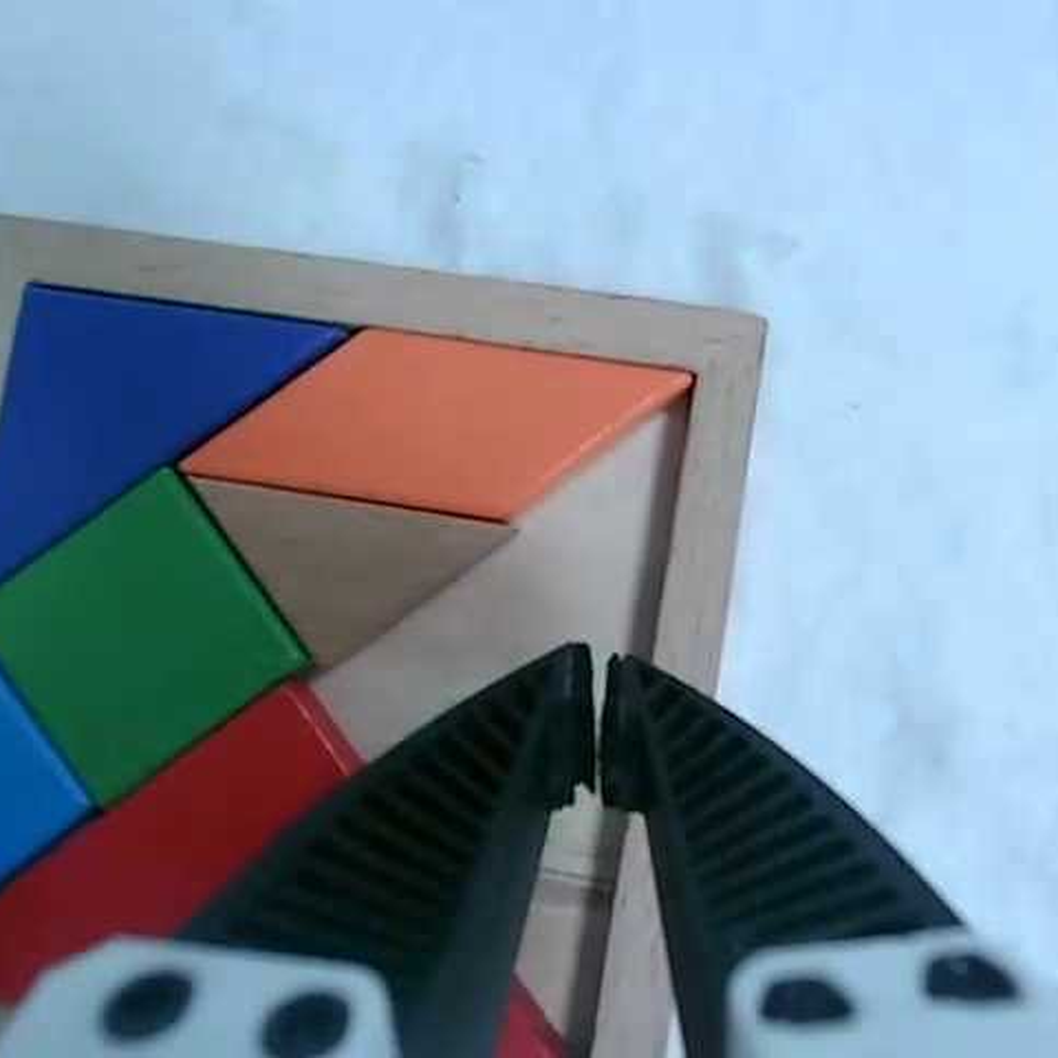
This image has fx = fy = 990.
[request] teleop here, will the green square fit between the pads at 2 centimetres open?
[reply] no
